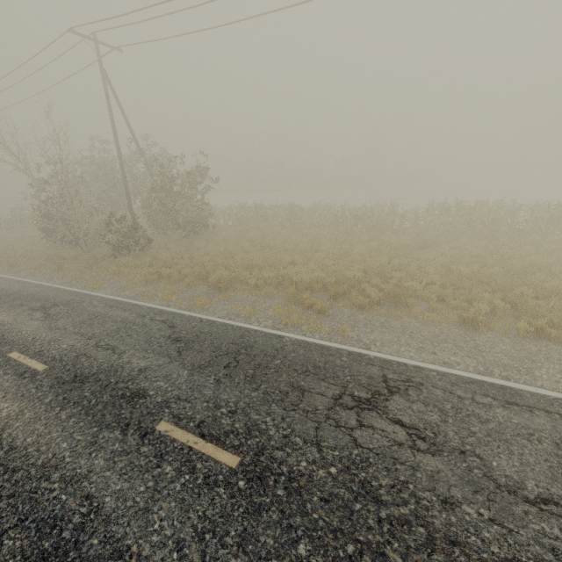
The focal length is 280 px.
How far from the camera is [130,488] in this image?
4117mm

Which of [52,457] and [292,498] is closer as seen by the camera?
[292,498]

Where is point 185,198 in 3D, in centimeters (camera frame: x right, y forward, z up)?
(-648, 1911, 564)

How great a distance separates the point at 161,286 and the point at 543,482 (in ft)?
40.5

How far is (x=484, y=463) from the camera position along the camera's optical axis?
13.3ft

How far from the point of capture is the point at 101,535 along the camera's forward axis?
3.62 meters

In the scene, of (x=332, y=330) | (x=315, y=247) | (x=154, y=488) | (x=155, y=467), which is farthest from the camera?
(x=315, y=247)

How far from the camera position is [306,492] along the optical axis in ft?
12.7

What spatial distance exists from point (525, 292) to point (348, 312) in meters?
5.37

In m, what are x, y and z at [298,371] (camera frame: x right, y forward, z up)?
(0.38, 6.20, -2.01)

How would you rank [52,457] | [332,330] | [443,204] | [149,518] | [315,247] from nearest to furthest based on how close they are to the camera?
[149,518]
[52,457]
[332,330]
[315,247]
[443,204]

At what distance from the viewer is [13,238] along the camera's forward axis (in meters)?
25.4

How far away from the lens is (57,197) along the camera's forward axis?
18844 millimetres

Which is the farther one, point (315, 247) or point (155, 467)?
point (315, 247)

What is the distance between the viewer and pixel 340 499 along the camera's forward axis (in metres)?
3.76

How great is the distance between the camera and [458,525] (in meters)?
3.40

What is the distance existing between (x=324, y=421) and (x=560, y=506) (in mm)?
3093

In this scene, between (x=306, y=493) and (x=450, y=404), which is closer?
(x=306, y=493)

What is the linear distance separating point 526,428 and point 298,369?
401cm

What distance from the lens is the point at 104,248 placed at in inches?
710

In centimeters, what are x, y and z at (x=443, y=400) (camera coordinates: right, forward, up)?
(299, 519, -221)
